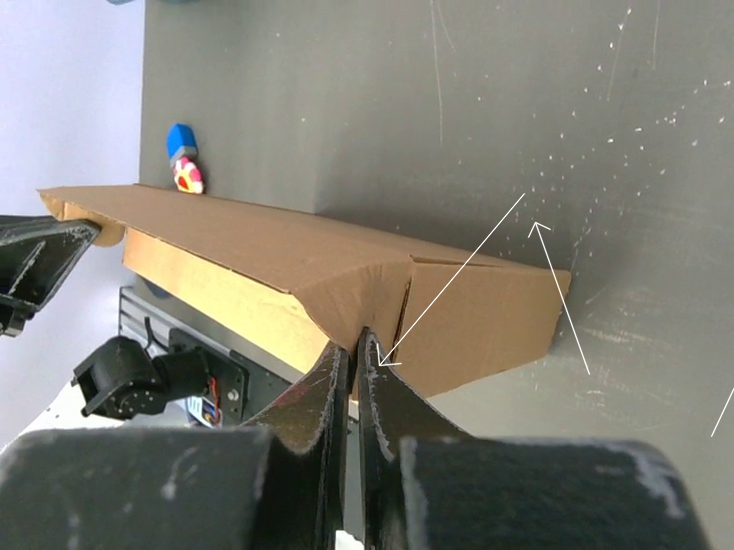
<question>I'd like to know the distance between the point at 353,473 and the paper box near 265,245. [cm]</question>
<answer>Around 10.1 centimeters.</answer>
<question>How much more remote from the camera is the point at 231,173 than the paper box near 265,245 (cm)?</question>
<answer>Around 38.5 centimeters.</answer>
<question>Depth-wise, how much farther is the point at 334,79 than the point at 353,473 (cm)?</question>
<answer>Around 33.6 centimeters.</answer>
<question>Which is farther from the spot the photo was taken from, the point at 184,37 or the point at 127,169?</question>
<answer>The point at 127,169.</answer>
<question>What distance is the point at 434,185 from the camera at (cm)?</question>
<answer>Around 36.7 centimeters.</answer>
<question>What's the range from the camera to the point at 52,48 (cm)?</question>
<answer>Around 64.3 centimeters.</answer>
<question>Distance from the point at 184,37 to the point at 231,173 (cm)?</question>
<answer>Around 22.9 centimeters.</answer>
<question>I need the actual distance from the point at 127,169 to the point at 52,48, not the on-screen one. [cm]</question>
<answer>Around 19.1 centimeters.</answer>
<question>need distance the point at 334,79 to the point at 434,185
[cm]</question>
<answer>Around 15.9 centimeters.</answer>
